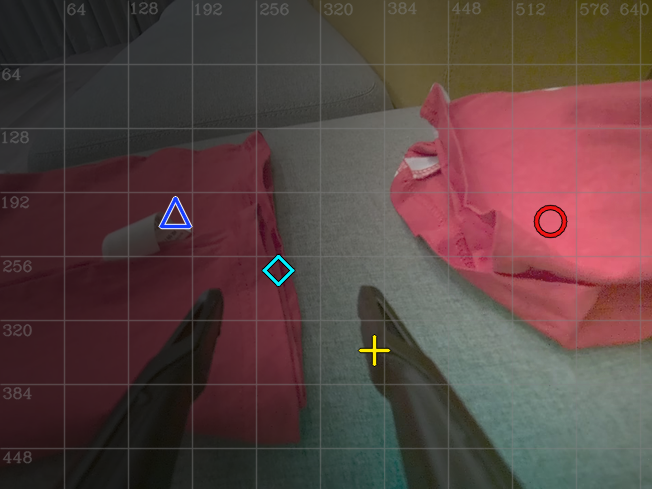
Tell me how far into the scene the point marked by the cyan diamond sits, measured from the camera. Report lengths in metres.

0.147 m

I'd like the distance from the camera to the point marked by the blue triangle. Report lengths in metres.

0.195 m

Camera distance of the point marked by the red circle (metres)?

0.130 m

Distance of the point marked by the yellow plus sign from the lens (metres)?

0.084 m

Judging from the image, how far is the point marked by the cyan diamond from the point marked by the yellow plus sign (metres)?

0.073 m

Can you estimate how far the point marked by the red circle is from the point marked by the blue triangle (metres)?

0.183 m

